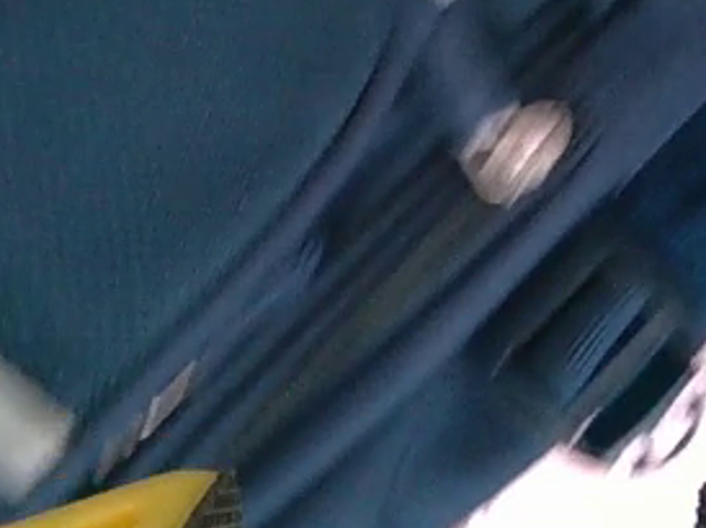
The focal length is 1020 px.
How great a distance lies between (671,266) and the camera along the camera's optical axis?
181 millimetres

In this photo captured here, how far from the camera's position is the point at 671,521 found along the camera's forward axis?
25.7 centimetres

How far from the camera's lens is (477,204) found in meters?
0.174

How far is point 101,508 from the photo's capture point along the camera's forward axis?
3.41 inches

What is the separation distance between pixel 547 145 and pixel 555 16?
2.4 cm

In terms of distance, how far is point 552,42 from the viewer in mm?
173

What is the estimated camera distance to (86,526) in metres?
0.083

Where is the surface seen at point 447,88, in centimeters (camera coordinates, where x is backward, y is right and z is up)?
(-16.9, 1.6, 3.0)

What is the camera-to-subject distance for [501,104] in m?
0.169

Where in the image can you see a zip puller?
(622, 367)

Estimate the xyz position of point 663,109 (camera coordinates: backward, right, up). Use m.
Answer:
(-0.173, 0.055, 0.027)

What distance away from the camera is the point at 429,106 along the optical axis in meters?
0.171
